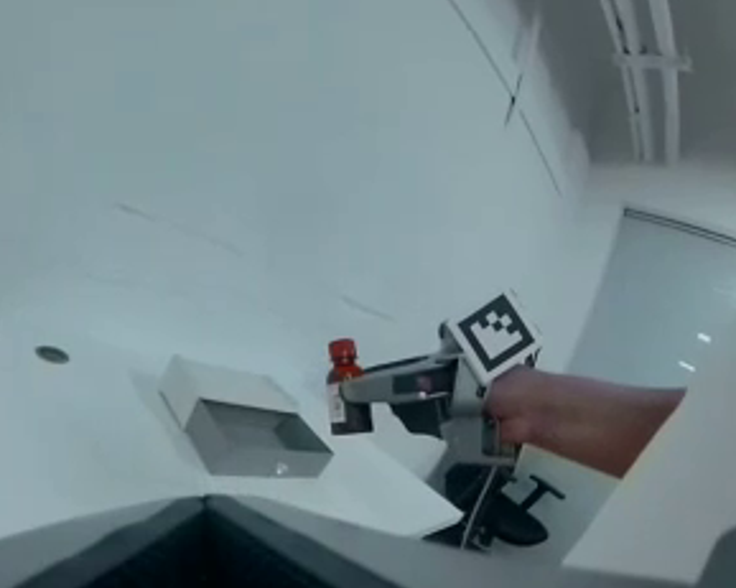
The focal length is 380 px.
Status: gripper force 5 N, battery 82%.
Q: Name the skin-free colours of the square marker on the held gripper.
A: Black and white
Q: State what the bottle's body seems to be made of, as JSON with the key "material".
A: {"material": "glass or plastic"}
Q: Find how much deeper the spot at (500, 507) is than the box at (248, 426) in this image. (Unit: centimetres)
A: 140.4 centimetres
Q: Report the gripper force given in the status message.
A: The gripper force is 5 N.
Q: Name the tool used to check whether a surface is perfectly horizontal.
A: A spirit level
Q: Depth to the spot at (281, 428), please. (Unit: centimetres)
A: 69.3 centimetres
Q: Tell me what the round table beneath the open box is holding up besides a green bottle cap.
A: There's no green cap; it's red.
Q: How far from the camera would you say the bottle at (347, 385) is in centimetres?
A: 39.5 centimetres
